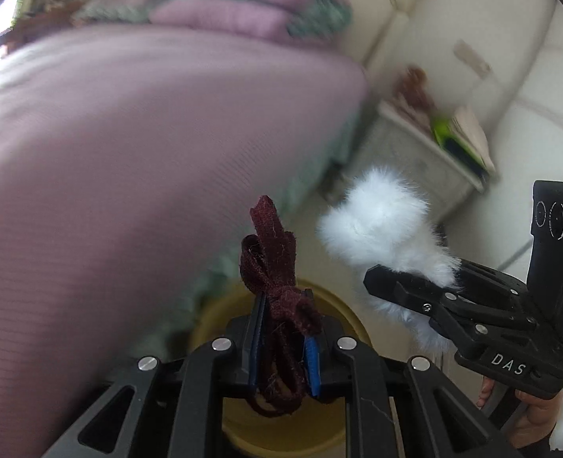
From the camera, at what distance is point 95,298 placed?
0.088 m

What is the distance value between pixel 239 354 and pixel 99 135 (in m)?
0.152

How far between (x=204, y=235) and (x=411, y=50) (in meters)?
1.135

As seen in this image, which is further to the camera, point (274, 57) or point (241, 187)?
point (274, 57)

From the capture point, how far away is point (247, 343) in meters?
0.080

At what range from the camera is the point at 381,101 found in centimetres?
79.7

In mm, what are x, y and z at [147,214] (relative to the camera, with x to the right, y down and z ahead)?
(-74, -8, 121)

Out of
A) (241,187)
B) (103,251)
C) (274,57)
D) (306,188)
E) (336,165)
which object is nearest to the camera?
(103,251)

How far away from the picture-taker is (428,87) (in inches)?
31.51

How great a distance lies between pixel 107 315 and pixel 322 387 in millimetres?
106

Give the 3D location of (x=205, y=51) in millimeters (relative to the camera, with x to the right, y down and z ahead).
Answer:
(-121, -284, 299)

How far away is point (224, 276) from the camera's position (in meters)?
0.289

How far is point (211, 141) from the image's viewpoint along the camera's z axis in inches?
6.80

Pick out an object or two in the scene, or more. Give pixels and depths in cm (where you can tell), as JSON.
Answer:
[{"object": "dark red fabric strip", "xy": [275, 286], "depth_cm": 12.1}, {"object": "round yellow bin", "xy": [283, 429]}, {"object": "white fur", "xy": [378, 219]}, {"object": "white nightstand", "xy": [421, 160], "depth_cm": 78.2}, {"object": "pink cover", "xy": [124, 171], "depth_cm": 11.8}]

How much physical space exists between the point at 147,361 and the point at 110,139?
0.132 m

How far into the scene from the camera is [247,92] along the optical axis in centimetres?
23.8

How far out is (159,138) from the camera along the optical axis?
0.144 m

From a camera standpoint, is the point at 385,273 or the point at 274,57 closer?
the point at 385,273
